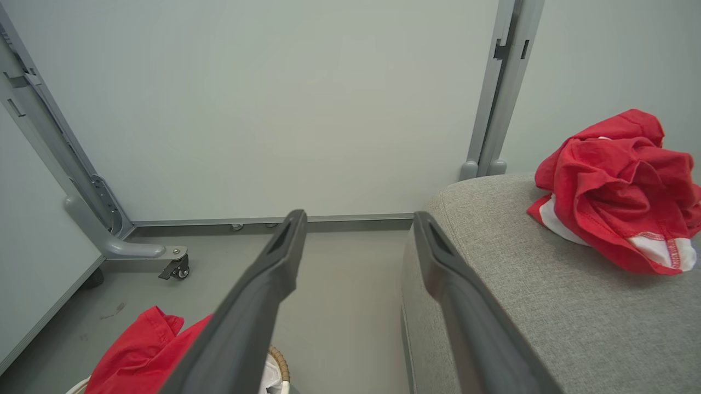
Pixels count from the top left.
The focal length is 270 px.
(1) Please compute the straight-line distance between the surface at (79, 249) and the grey seat at pixel (520, 285). Report lengths in m.
Solution: 0.870 m.
(2) Which one is farther, camera-wise: the black caster at pixel (175, 268) or the grey seat at pixel (520, 285)?
Solution: The black caster.
(3) If I'm looking through this camera, how far away is the surface at (335, 242), in m?
Solution: 0.787 m.
(4) How far does the black caster at pixel (175, 268) sit from the surface at (407, 144), in m?
Solution: 0.653 m.
(5) The surface at (437, 359) is how far from the camera, in m?
Solution: 0.271 m.
(6) How far from the camera would you say the surface at (413, 178) is, in m?
Solution: 0.694 m.
(7) What's the depth to the surface at (407, 144), in m?
Solution: 0.644 m.
(8) I'm wondering how far the surface at (437, 359) is from the surface at (413, 178). Report lengths in m.
Solution: 0.480 m.
